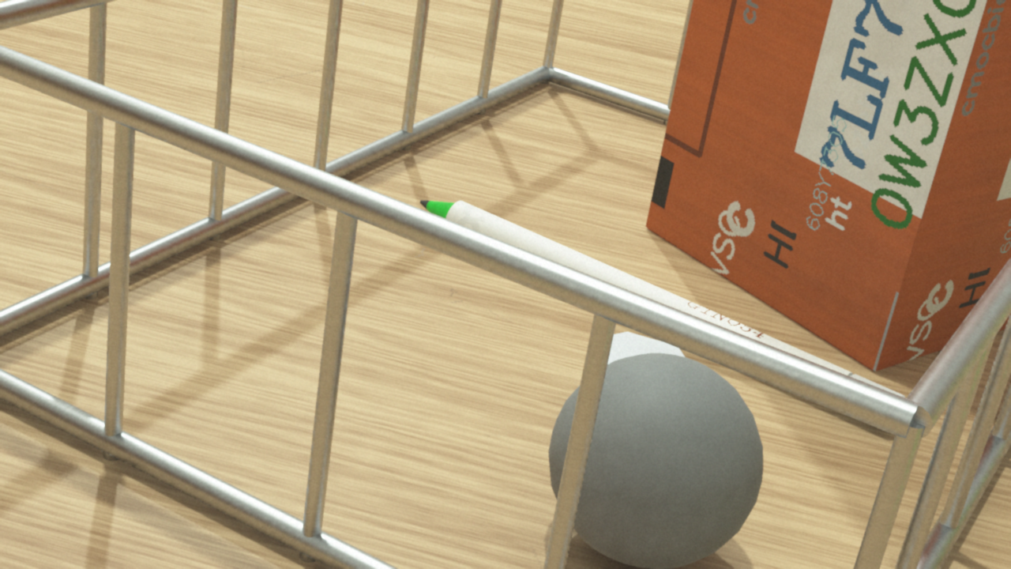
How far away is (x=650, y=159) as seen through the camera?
511mm

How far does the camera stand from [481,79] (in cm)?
51.9

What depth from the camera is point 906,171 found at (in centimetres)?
38.2

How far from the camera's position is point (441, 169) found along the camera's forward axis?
18.80 inches

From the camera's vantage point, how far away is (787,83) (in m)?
0.407

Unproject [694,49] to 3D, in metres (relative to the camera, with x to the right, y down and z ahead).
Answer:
(0.053, -0.066, 0.431)

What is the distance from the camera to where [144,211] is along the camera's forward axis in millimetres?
421

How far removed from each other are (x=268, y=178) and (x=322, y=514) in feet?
0.222

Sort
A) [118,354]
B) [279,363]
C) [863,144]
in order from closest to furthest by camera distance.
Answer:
[118,354] < [279,363] < [863,144]

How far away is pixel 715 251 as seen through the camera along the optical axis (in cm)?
43.9

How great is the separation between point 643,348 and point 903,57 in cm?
9.5

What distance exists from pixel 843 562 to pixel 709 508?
0.164 ft

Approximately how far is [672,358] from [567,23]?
0.350m

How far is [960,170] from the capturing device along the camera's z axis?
1.251ft

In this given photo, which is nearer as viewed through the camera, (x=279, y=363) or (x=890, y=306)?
(x=279, y=363)

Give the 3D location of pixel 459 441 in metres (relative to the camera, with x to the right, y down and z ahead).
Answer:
(-0.010, 0.035, 0.343)

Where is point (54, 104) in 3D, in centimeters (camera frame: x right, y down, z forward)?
(-14.0, -5.6, 47.7)

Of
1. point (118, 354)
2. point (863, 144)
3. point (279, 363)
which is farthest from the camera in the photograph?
point (863, 144)

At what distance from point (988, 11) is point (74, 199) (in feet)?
0.794

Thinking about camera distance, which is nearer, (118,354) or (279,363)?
(118,354)

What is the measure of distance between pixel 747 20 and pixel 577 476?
0.638 feet

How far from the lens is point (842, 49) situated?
391mm

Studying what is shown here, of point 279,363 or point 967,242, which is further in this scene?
point 967,242
